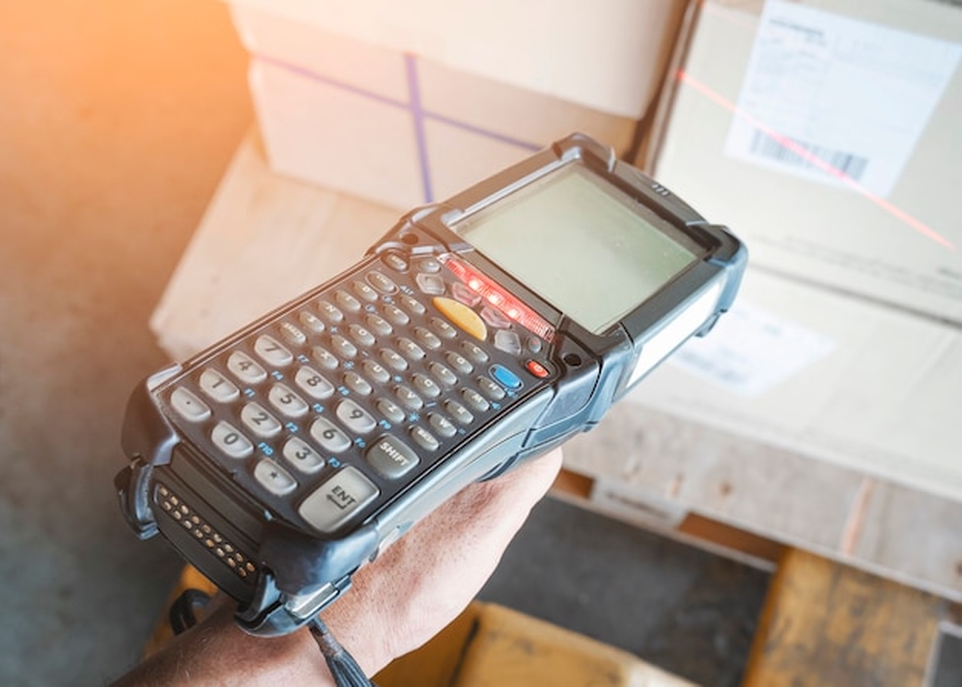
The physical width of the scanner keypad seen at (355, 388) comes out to 6.4 centimetres.
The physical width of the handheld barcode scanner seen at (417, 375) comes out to 7.5 centimetres.
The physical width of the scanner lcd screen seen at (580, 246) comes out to 4.7 centimetres.
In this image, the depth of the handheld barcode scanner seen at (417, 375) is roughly 45.6 centimetres.
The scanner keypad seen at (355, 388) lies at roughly 45.0 centimetres from the camera.
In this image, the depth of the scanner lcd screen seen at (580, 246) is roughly 51.0 centimetres.
